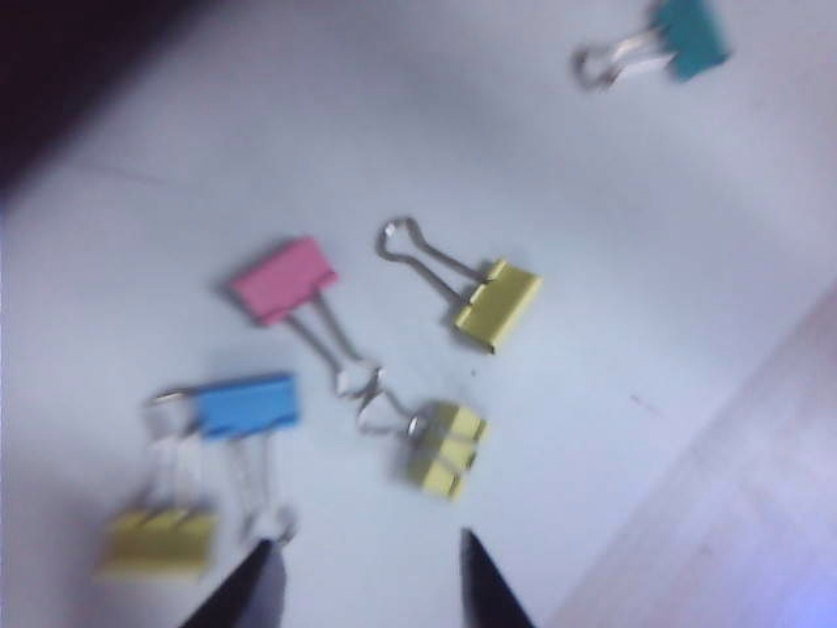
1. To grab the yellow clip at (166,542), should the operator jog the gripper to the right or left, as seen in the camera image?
Left.
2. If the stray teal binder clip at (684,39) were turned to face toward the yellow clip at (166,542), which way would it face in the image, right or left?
Left.
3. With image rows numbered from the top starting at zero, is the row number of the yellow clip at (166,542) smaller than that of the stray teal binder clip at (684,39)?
No.
